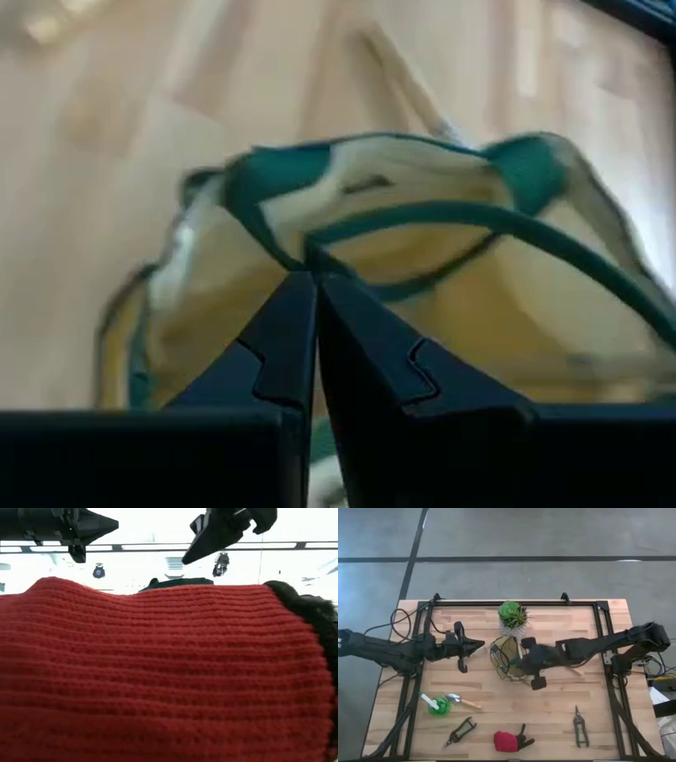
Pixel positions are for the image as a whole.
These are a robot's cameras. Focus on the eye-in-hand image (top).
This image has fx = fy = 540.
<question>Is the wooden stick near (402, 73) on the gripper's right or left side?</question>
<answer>Right.</answer>
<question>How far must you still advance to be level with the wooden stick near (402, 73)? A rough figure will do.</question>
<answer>0.29 metres.</answer>
